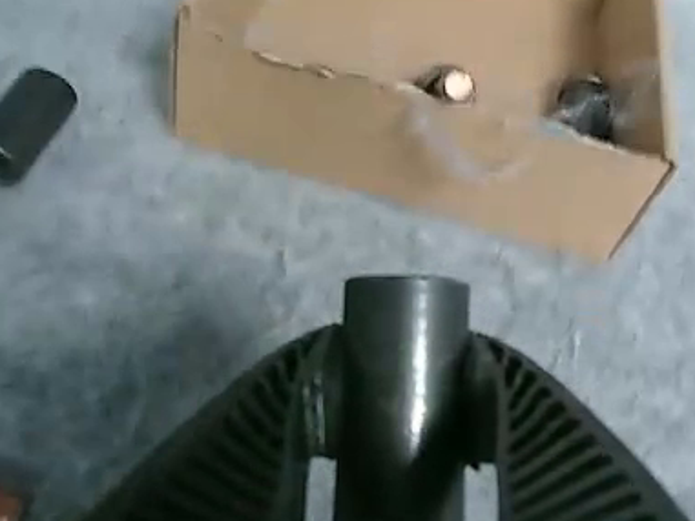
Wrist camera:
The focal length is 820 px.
The cardboard box seen at (393, 150) has a depth from the camera of 0.248 m.
The distance of point (239, 173) from the black sleeve seen at (400, 432) is about 0.161 m.
The straight-line distance between the loose sleeve seen at (15, 128) and point (165, 148) is 0.043 m.
The loose sleeve seen at (15, 128) sits 0.241 m from the camera.
The vector from point (686, 421) to the cardboard box seen at (393, 150) has a length of 0.119 m.
